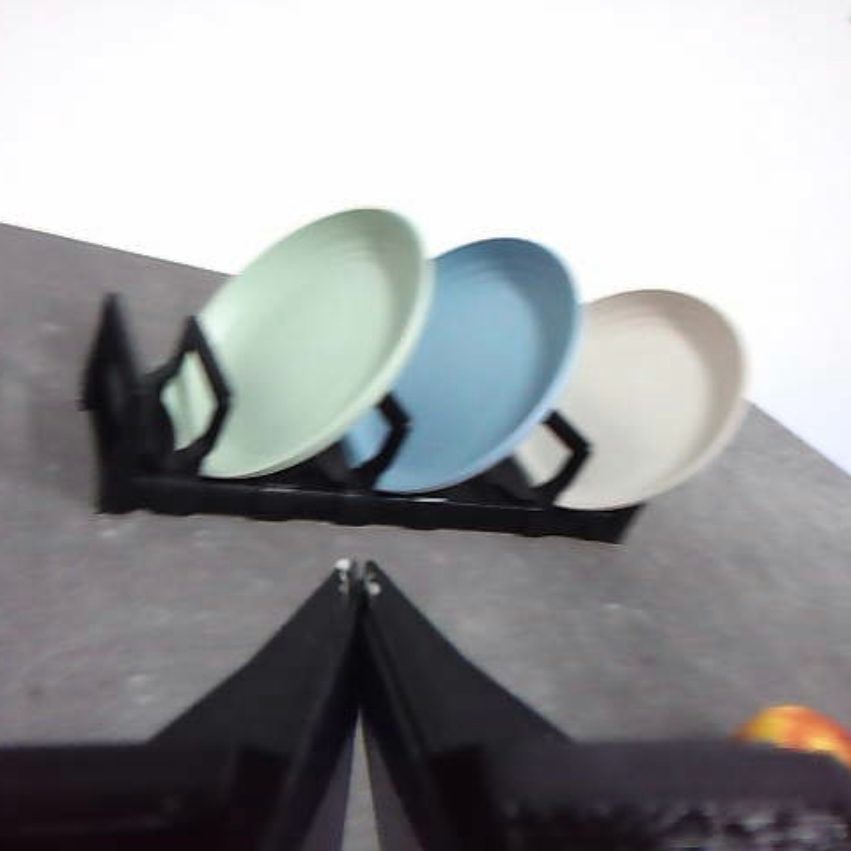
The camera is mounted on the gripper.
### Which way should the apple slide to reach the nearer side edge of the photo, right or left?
right

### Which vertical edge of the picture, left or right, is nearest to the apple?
right

